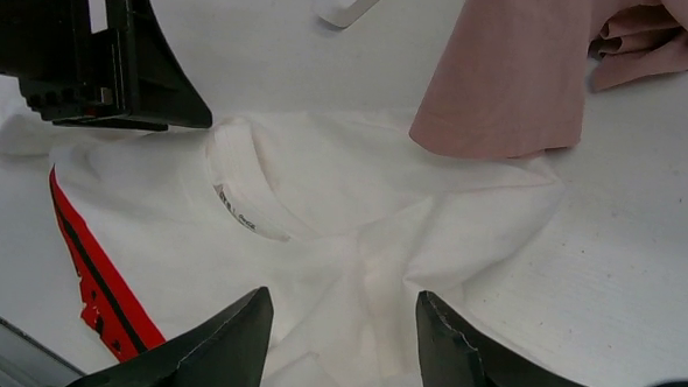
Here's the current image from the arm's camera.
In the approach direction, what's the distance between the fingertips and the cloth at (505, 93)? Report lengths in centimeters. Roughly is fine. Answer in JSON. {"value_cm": 16}
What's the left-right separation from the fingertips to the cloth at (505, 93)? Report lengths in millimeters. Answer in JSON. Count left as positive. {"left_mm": -90}
